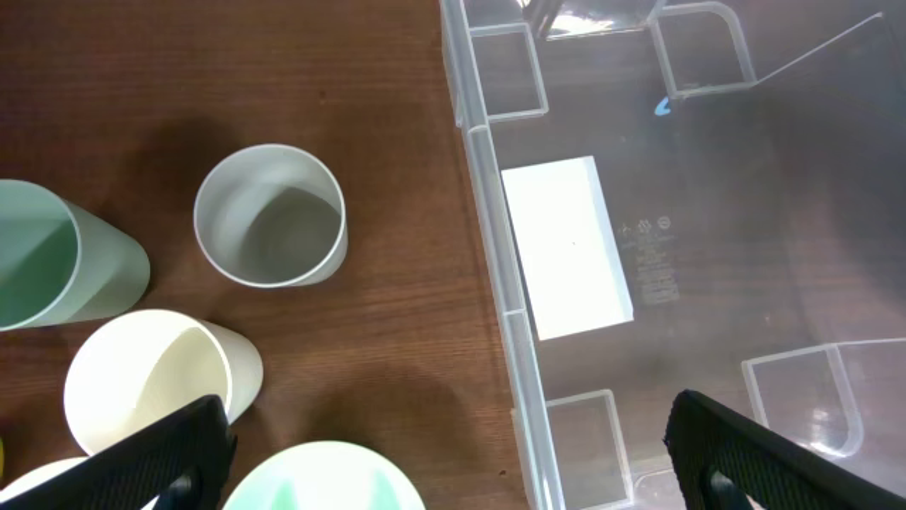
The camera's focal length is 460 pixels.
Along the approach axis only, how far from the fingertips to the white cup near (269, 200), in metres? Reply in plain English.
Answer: Along the tool axis, the white cup near (269, 200) sits beyond the tool tip by 0.213 meters.
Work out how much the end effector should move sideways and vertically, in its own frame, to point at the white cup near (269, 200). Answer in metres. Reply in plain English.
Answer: In the gripper's own frame, pointing the fingers straight at the white cup near (269, 200) calls for a shift of 0.120 meters left and 0.027 meters down.
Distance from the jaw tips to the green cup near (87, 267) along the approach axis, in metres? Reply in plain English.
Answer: The axial distance from the jaws to the green cup near (87, 267) is 0.136 meters.
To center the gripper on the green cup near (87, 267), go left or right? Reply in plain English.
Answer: With respect to the fingers, the green cup near (87, 267) is located on the left.
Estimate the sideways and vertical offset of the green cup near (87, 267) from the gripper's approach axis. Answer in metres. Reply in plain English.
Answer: The sideways and vertical offset from the gripper's axis to the green cup near (87, 267) is 0.188 meters left and 0.036 meters down.
